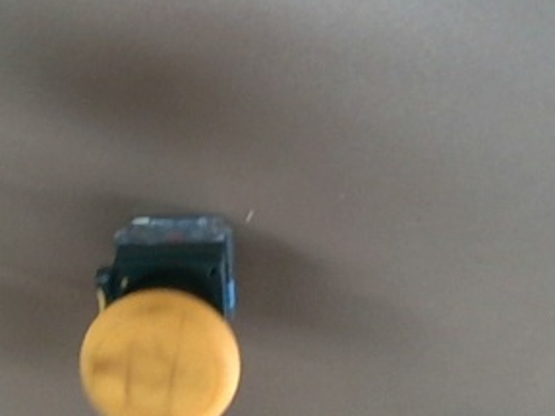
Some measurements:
the orange-yellow cap at (163,366) depth (from camera): 7.1 inches.
the point at (6,144) depth (from camera): 9.3 inches.
estimated depth of the point at (219,113): 9.5 inches.
closer: the point at (532,188) or the point at (175,258): The point at (175,258).
